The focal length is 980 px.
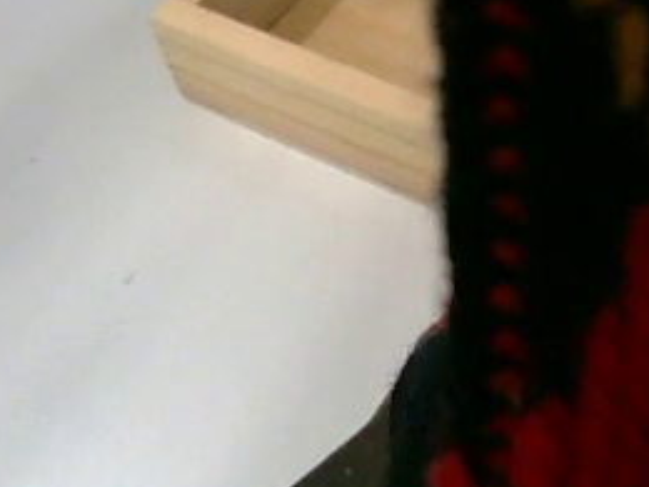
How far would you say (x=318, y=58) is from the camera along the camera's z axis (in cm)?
39.9

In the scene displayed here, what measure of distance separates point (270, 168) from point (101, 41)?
0.13m

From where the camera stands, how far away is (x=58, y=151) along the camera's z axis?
0.46m

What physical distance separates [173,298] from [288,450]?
3.34 inches

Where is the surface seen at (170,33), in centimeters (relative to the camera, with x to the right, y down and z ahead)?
(-6.4, -8.9, 43.0)

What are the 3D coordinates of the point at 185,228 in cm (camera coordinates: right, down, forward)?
(-5.7, -0.6, 42.7)

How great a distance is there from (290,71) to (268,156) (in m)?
0.05

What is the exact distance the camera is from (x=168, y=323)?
40.1cm

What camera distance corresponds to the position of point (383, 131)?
15.28 inches

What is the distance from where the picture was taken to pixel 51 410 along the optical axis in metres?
0.39

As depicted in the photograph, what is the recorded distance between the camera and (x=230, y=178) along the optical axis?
0.44m

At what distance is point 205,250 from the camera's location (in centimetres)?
41.8

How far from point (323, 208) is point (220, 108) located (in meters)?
0.07

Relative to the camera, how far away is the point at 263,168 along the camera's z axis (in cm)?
43.8

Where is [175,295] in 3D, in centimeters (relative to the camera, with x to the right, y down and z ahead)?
(-5.8, 2.1, 40.8)

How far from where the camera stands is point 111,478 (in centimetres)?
36.8
